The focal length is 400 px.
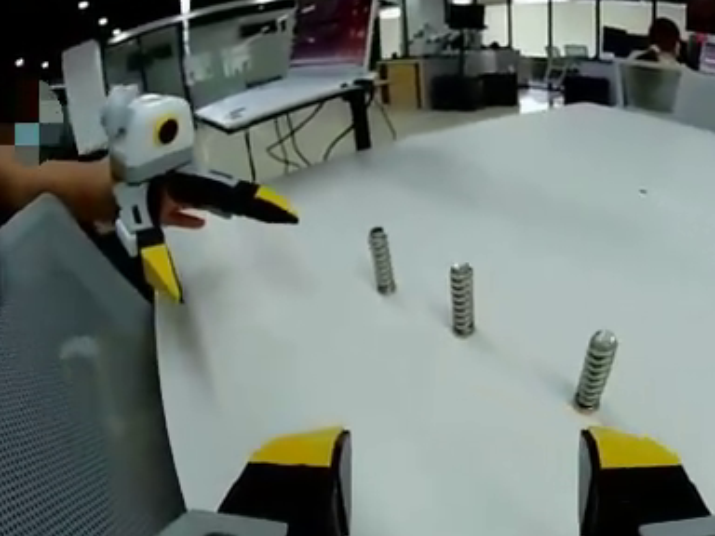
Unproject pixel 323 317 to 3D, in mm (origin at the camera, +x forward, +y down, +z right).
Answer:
(329, 41, -29)

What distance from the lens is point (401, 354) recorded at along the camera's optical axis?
0.896 feet

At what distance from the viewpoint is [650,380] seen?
0.194 meters

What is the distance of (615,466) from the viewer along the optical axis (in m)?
0.069

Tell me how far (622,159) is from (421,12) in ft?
18.457

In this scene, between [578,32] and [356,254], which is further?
[578,32]

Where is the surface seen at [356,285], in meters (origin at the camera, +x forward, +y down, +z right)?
(0.357, 0.016, -0.001)

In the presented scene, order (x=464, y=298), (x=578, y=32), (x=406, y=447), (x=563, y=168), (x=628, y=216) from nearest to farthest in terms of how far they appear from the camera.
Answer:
(x=406, y=447)
(x=464, y=298)
(x=628, y=216)
(x=563, y=168)
(x=578, y=32)

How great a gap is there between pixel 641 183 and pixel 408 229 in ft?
1.147

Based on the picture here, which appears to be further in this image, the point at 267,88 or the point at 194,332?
the point at 267,88

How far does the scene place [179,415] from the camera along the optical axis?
0.852 feet

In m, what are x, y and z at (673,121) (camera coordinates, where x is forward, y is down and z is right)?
(0.786, -0.421, 0.850)

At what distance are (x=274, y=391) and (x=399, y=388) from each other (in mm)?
88

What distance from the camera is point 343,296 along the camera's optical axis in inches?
13.72

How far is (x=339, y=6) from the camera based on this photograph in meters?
0.610

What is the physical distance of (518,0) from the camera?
432.3 centimetres

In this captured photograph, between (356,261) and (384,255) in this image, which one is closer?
(384,255)

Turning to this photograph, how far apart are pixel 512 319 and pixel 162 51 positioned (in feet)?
19.593

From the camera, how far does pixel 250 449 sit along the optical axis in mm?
226

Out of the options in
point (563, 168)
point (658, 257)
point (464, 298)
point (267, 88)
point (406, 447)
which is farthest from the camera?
point (267, 88)

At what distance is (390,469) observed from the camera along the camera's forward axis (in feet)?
0.644

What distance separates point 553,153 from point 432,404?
21.53 inches

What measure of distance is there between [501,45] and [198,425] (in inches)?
233.97
